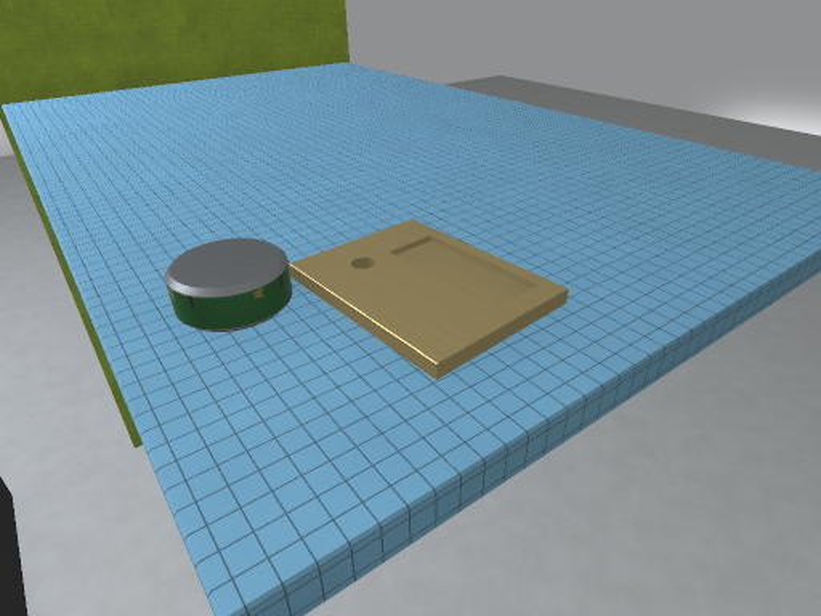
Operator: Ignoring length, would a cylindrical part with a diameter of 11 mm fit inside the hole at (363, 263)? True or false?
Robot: True
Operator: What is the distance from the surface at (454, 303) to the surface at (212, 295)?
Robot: 161 mm
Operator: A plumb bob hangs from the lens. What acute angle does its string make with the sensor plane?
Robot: 32°
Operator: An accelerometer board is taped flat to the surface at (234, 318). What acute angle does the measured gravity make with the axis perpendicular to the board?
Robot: 89°
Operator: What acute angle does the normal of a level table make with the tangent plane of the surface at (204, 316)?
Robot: 0°
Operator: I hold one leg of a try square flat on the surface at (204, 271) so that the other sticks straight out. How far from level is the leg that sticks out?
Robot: 90°
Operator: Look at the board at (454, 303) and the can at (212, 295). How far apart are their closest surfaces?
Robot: 8 mm
